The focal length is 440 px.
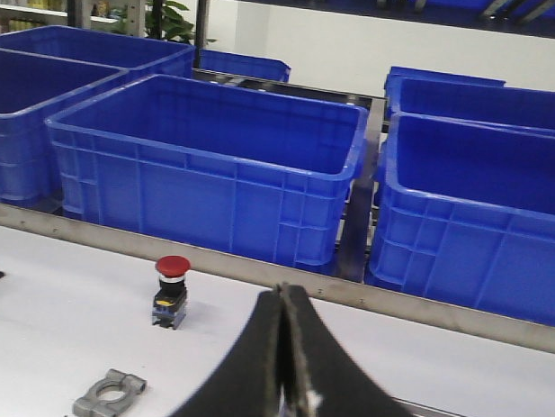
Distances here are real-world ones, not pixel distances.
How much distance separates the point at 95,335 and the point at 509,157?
0.703m

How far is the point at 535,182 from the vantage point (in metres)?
0.782

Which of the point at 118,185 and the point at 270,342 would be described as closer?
the point at 270,342

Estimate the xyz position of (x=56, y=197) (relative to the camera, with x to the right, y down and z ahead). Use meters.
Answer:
(-0.355, -0.017, 0.714)

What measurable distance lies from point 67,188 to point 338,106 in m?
0.471

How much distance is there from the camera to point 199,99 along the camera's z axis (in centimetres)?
85.9

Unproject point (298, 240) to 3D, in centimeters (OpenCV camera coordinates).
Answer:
(2.8, 4.3, 59.4)

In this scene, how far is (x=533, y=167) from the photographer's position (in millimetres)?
772

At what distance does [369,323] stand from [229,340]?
183mm

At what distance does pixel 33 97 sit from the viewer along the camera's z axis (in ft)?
3.122

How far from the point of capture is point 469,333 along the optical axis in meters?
0.583

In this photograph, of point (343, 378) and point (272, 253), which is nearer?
point (343, 378)

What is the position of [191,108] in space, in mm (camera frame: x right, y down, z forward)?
(-170, -197, 870)

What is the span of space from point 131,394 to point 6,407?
10.5 cm

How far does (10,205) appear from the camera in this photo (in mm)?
678

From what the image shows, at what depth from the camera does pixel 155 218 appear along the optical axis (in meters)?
0.636

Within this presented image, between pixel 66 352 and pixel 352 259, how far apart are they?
1.244 ft

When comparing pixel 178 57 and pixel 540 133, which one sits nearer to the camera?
pixel 540 133

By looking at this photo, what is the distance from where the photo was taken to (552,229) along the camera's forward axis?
502mm

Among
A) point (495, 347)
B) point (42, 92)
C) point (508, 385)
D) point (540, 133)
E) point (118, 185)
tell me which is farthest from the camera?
point (42, 92)

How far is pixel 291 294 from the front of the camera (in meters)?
0.108

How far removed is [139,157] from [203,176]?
3.56 inches

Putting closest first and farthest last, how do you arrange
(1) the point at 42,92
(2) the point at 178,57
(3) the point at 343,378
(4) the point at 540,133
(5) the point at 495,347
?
1. (3) the point at 343,378
2. (5) the point at 495,347
3. (4) the point at 540,133
4. (1) the point at 42,92
5. (2) the point at 178,57
